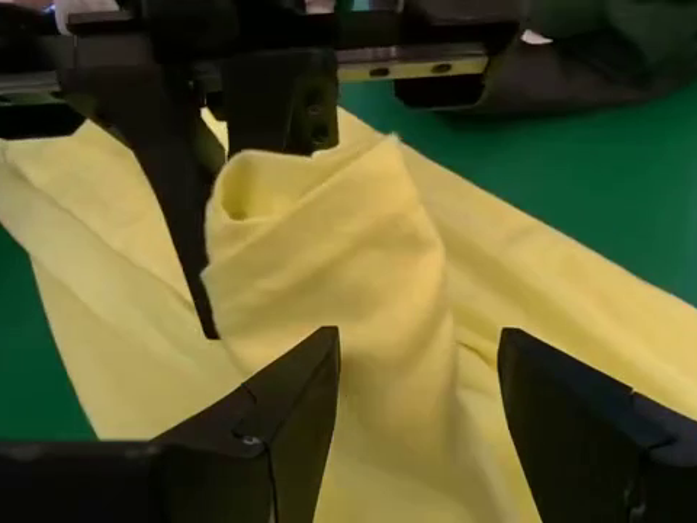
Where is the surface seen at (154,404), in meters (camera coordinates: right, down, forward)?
(-0.093, 0.068, 0.225)

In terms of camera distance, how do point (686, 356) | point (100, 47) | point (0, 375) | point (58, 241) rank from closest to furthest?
point (100, 47) → point (686, 356) → point (0, 375) → point (58, 241)

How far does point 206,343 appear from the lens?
0.242 m

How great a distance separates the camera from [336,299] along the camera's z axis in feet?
0.425

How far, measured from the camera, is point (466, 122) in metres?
0.354

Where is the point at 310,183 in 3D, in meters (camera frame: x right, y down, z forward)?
(-0.010, -0.021, 0.127)

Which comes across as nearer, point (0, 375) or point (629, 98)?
point (0, 375)

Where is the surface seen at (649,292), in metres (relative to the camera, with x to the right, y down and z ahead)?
(0.155, 0.016, 0.236)

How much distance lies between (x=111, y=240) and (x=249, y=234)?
0.222 meters

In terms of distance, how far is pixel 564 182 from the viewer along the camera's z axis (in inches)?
11.81

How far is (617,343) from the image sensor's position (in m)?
0.216

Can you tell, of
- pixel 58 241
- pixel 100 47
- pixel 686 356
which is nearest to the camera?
pixel 100 47

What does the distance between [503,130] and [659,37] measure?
11.9cm

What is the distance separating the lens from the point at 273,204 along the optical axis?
129mm

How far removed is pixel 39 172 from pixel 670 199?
445 millimetres

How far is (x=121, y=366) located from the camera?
0.243 m

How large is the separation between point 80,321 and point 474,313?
0.713 ft

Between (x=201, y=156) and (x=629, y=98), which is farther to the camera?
(x=629, y=98)

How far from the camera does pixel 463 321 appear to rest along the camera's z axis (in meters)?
0.234

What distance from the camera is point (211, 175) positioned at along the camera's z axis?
0.142m

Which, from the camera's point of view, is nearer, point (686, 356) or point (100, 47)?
point (100, 47)

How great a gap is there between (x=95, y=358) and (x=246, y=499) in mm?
235

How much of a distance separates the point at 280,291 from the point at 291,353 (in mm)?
42
